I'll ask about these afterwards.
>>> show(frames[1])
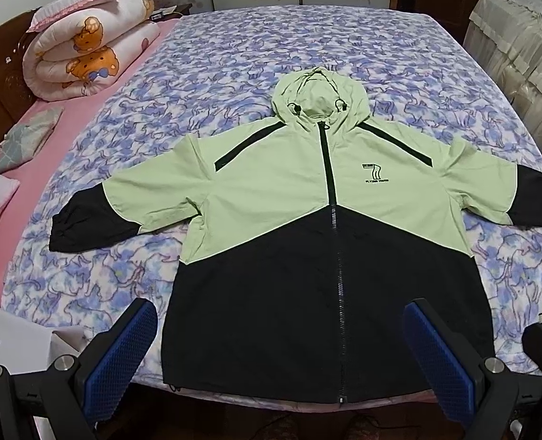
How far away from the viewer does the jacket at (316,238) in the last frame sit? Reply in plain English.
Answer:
20.8 inches from the camera.
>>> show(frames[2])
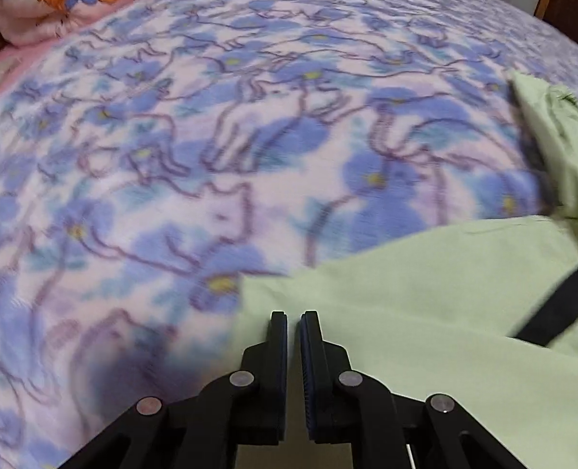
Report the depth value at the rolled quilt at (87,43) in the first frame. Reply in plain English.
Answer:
33.8 inches or so.
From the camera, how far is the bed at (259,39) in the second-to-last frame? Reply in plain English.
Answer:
43.1 inches, roughly.
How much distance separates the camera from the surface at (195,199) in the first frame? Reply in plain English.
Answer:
It's 23.3 inches away.
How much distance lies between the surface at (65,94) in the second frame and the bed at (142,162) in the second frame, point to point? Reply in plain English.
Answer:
I get 7.2 inches.
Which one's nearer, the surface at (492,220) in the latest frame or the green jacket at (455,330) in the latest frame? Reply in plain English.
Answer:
That's the green jacket at (455,330) in the latest frame.
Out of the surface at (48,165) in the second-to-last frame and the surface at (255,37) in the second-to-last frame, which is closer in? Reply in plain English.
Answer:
Going with the surface at (48,165) in the second-to-last frame.
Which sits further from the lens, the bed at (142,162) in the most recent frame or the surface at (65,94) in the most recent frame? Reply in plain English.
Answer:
My answer is the surface at (65,94) in the most recent frame.
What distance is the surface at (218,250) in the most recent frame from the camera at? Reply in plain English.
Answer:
5.9 inches.
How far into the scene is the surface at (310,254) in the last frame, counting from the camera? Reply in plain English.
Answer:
That's 5.7 inches.
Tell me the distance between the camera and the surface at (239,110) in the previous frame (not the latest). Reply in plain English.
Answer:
It's 30.7 inches away.
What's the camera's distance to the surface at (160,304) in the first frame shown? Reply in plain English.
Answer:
It's roughly 19.3 inches from the lens.
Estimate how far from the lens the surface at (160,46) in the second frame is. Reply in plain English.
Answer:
Its depth is about 10.3 inches.
